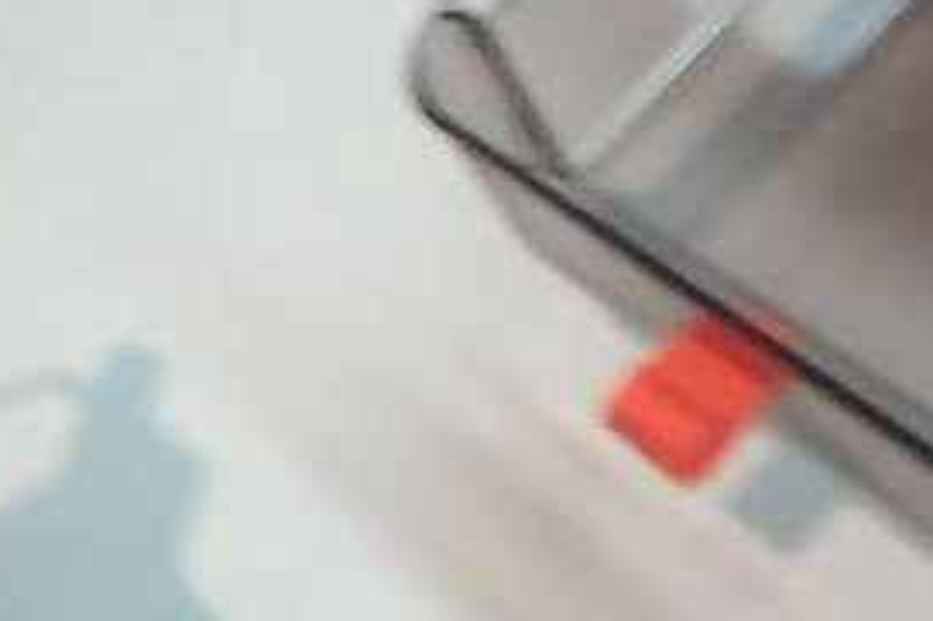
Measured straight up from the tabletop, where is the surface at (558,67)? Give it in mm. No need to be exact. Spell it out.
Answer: seventy-six millimetres
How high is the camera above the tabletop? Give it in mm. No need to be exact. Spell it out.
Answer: two hundred fifty-eight millimetres
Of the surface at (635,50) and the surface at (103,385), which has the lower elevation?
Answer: the surface at (103,385)
